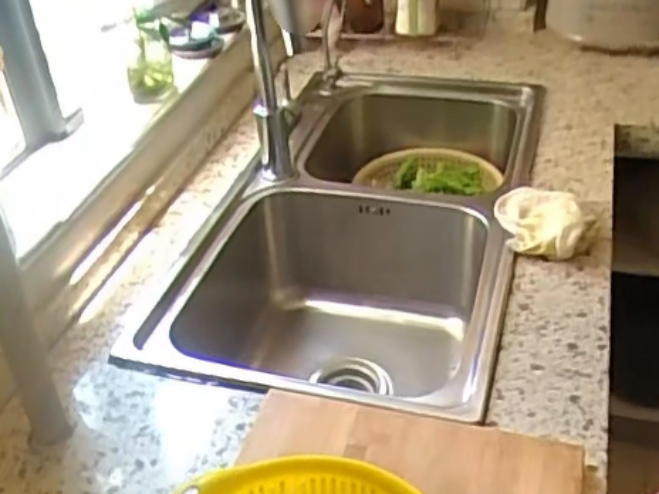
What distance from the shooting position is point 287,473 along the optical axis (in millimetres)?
586

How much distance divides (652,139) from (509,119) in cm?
22.1

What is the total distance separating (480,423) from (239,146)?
2.115ft

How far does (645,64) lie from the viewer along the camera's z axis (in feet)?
4.52

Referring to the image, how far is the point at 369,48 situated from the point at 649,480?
1.01m

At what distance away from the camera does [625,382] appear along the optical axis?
4.967 feet

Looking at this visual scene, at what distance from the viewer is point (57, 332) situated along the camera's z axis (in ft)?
2.85

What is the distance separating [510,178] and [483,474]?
0.54 m

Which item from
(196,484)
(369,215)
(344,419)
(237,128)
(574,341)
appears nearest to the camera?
(196,484)

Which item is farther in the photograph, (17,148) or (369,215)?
(369,215)

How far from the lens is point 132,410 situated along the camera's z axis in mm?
786

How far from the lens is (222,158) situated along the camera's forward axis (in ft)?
3.88

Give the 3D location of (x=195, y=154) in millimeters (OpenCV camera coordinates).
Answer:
(-196, -136, 1147)

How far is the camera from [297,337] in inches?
44.88

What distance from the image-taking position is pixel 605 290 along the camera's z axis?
0.89 meters

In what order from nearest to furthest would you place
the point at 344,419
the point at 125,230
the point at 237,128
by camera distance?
the point at 344,419, the point at 125,230, the point at 237,128

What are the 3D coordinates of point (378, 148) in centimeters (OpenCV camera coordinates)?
(9.5, -19.1, 152.9)

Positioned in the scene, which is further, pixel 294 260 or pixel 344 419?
pixel 294 260

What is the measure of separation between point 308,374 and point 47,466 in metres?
0.47

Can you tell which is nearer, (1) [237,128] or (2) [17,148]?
(2) [17,148]

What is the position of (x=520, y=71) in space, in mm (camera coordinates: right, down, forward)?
(336, -309, 1398)

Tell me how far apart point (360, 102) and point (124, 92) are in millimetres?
460

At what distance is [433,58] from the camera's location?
1381mm
